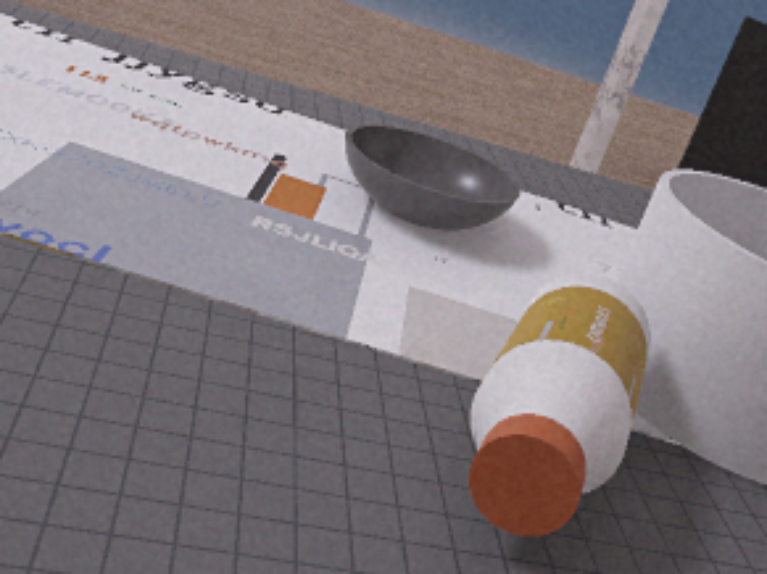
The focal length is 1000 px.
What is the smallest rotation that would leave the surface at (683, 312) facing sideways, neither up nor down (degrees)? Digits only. 2
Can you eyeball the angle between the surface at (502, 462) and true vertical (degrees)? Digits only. 0
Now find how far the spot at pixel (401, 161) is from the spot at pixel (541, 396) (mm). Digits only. 267
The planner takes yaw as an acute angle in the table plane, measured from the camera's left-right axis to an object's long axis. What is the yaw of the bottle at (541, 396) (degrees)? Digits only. 70
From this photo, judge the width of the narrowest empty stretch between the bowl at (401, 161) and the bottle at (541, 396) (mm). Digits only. 95
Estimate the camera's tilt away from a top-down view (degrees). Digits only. 66
